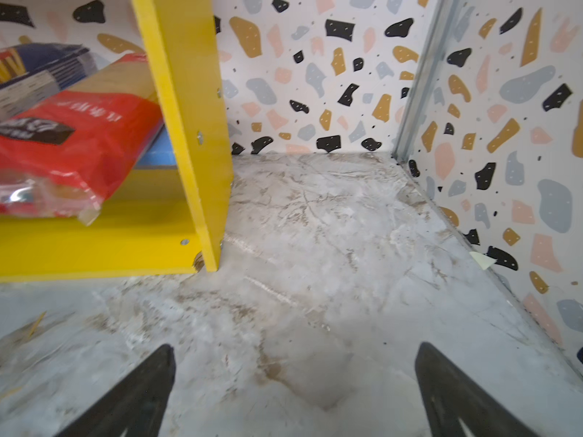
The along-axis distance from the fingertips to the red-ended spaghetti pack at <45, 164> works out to 0.061 metres.
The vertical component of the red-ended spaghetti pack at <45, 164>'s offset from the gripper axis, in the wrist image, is 0.054 metres up.
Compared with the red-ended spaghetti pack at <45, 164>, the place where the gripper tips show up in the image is lower.
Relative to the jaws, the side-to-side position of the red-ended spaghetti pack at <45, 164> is 0.125 metres left.
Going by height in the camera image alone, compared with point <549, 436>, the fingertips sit higher.
